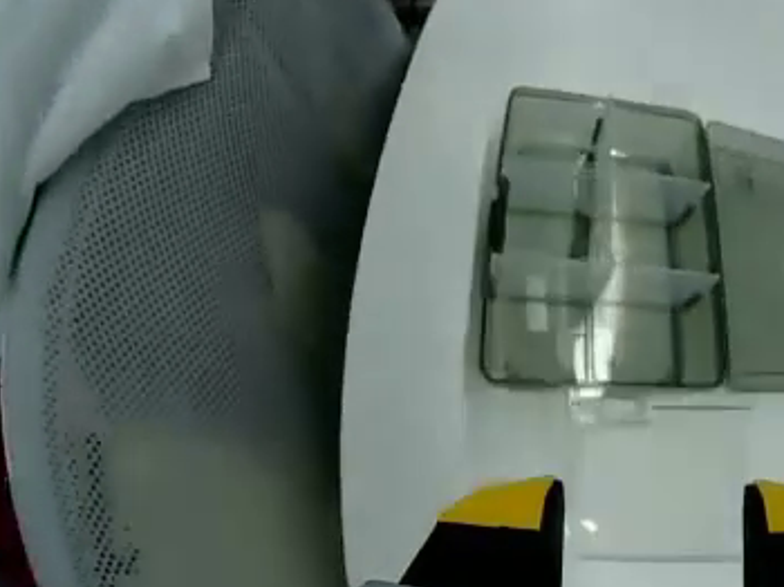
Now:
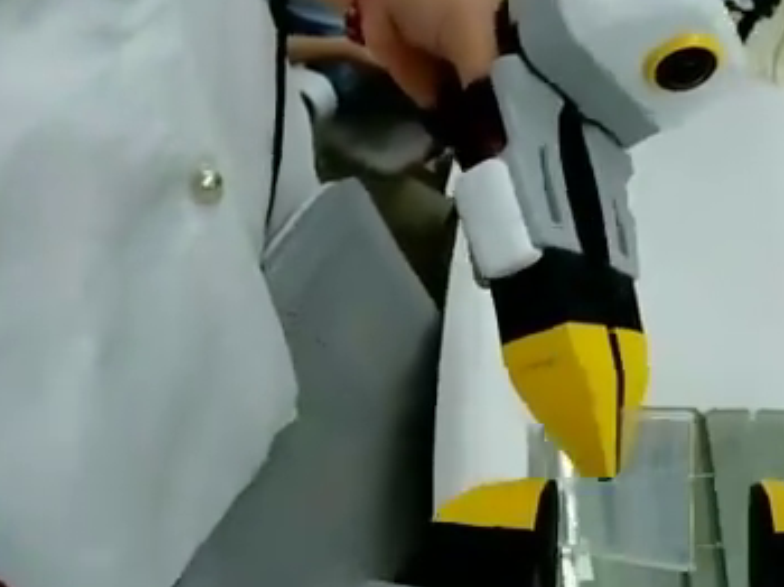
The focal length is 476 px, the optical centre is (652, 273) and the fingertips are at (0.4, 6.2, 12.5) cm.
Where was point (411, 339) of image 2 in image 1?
[374, 62]
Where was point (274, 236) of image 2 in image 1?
out of view
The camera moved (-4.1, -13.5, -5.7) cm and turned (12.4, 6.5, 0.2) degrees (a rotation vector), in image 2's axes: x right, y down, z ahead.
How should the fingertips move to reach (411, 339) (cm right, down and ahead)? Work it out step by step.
Match in image 1: (374, 62)
Lens distortion: too large to triangulate
Estimated depth: about 31.4 cm
Right of the camera: about -17.7 cm
Down from the camera: about 4.8 cm
From the fingertips = (right, down, depth) - fingertips = (-17.7, 4.8, 31.4) - (0.4, 6.2, 12.5) = (-18.1, -1.4, 18.9) cm
Between the fingers? no
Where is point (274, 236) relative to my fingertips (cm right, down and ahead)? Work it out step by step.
Match in image 1: out of view, so can't triangulate
Estimated depth: about 18.3 cm
Right of the camera: about -19.1 cm
Down from the camera: about -1.9 cm
From the fingertips = (right, down, depth) - fingertips = (-19.1, -1.9, 18.3) - (0.4, 6.2, 12.5) = (-19.5, -8.1, 5.8) cm
Between the fingers? no
